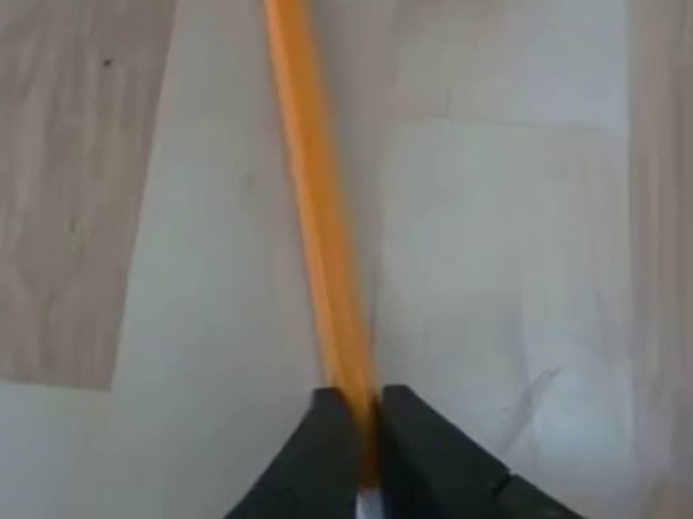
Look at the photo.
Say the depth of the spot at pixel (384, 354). 3.8 inches.
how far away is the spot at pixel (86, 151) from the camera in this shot 4.2 inches.
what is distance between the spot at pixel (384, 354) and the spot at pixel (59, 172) 2.3 inches.
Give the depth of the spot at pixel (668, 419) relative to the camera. 3.9 inches.
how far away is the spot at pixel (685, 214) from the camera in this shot 4.2 inches.
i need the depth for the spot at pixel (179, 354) 3.8 inches.
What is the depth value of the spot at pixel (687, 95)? 4.3 inches.
